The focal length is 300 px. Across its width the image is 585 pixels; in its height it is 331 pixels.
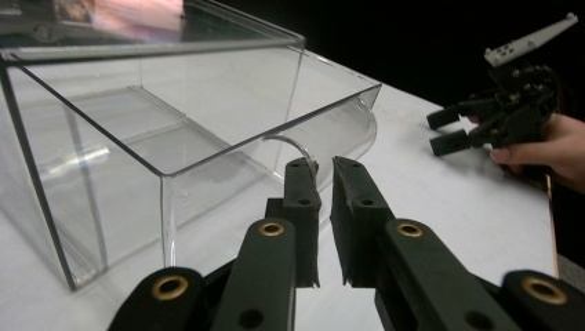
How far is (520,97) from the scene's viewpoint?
32.8 centimetres

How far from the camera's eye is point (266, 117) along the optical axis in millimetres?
237

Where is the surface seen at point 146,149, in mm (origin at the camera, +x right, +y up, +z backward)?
(-119, 13, -245)

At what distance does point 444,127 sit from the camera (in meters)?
0.454

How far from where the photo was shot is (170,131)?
0.275 meters

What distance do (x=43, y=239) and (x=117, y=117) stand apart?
142 millimetres

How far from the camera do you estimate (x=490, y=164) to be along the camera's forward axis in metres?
0.385

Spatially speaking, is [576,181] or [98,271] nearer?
[98,271]

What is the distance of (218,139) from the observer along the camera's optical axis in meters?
0.279

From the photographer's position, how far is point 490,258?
0.233 metres

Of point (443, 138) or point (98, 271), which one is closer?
point (98, 271)

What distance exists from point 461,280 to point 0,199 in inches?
8.62

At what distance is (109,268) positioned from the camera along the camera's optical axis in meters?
0.157

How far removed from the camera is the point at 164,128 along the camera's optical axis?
0.277 meters

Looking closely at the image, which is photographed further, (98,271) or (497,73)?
(497,73)

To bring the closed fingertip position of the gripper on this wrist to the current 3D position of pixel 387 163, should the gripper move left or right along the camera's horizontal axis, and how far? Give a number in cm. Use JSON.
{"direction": "right", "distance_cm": 9.2}

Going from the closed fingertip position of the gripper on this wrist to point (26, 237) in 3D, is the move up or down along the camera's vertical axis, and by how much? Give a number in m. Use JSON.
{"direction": "down", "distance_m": 0.031}

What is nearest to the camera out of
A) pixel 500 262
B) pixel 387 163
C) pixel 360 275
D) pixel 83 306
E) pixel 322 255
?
pixel 360 275

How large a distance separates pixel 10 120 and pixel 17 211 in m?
0.098

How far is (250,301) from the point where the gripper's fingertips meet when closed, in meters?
0.068

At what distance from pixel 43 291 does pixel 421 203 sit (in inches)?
10.75

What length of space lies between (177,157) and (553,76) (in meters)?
0.387

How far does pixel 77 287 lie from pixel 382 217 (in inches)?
6.04

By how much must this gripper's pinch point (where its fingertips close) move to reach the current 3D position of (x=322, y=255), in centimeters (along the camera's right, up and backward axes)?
(1.0, -5.1, -8.1)

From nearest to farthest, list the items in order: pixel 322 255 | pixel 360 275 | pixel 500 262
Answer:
1. pixel 360 275
2. pixel 322 255
3. pixel 500 262

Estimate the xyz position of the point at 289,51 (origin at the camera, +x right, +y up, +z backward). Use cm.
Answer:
(-0.2, 7.5, -19.6)

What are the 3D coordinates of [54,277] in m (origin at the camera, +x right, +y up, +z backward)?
(-0.118, -0.056, -0.147)
